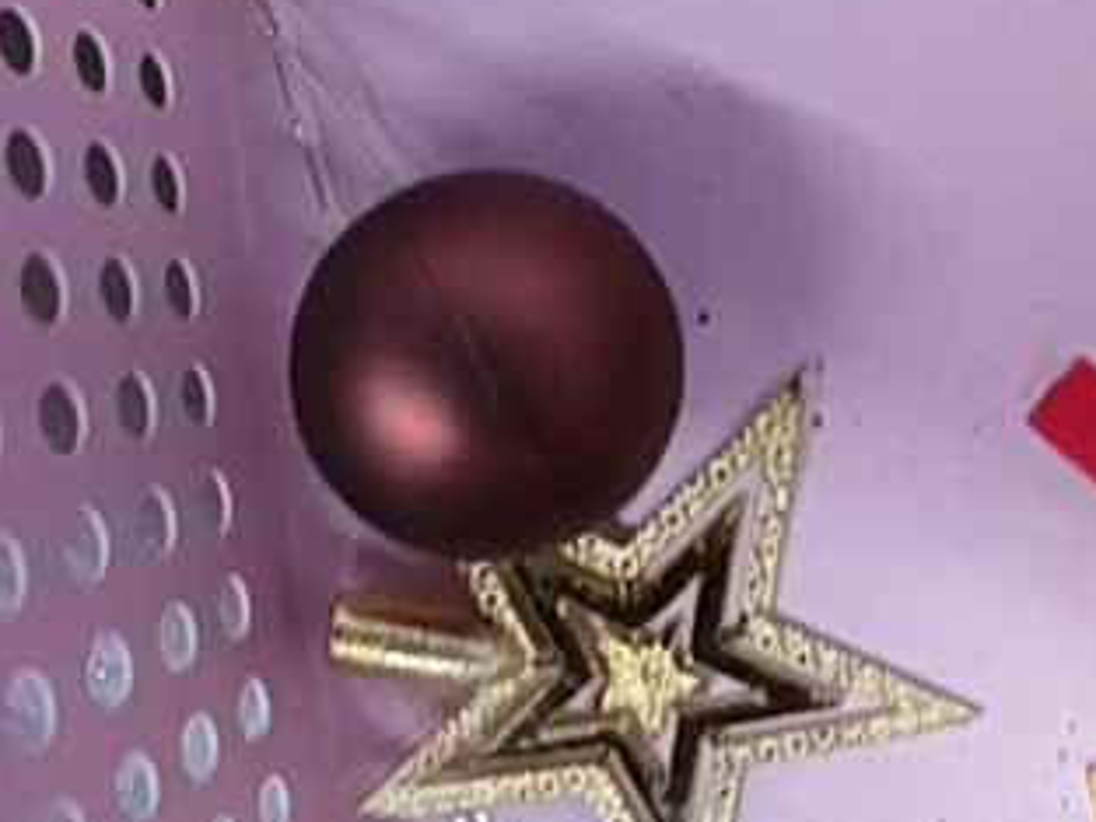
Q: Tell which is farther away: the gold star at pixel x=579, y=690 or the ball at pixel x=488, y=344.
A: The gold star.
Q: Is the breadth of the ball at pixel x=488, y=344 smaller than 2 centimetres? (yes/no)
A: No.
